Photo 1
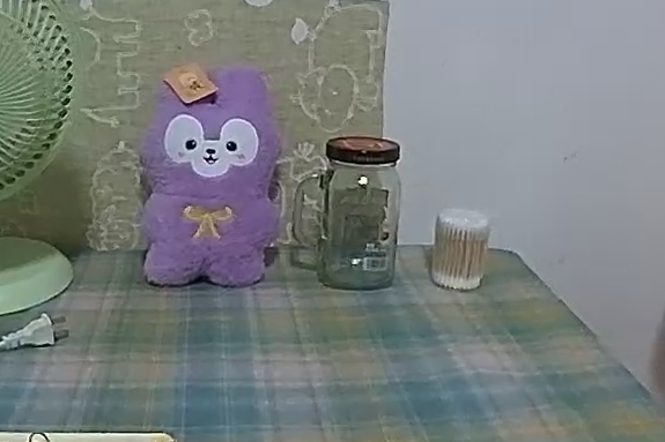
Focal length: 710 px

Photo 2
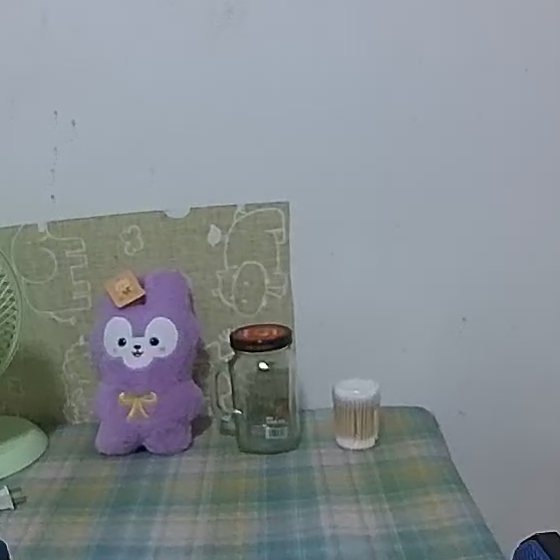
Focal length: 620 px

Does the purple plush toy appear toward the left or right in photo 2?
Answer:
left
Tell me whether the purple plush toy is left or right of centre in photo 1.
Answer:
left
